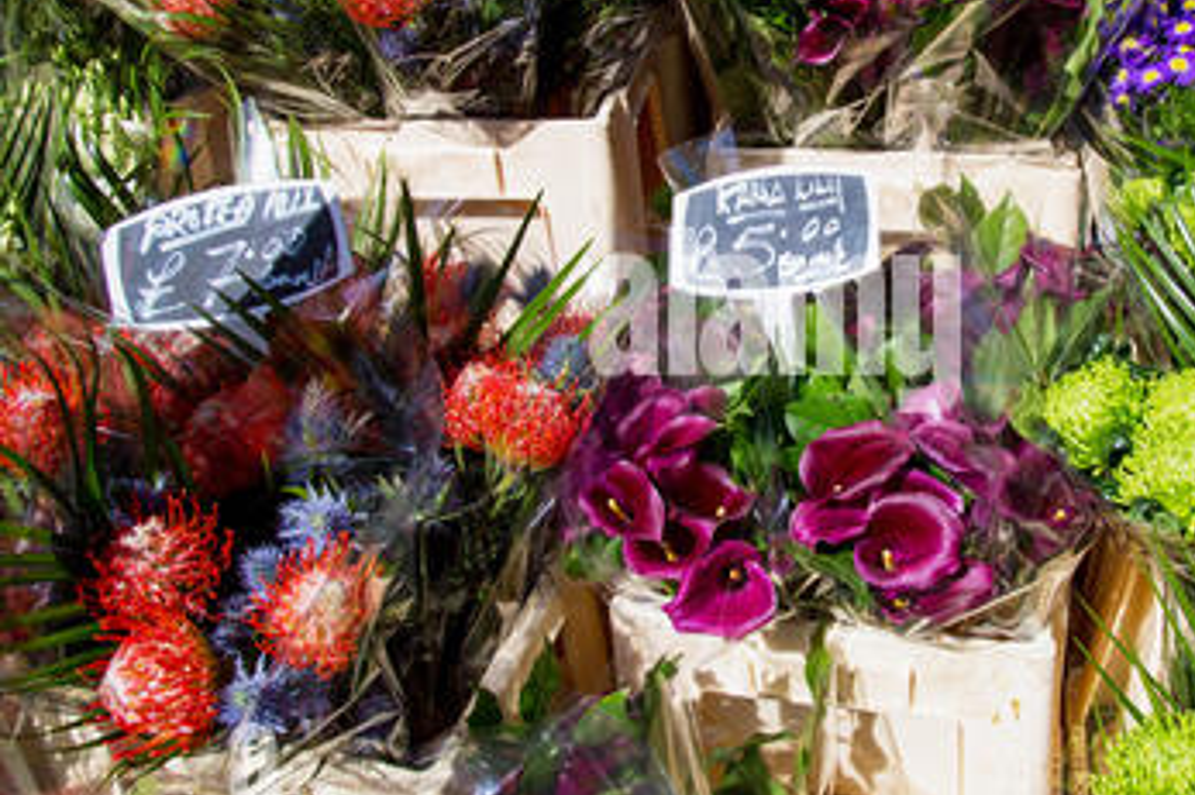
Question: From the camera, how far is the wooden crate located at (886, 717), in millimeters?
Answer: 1132

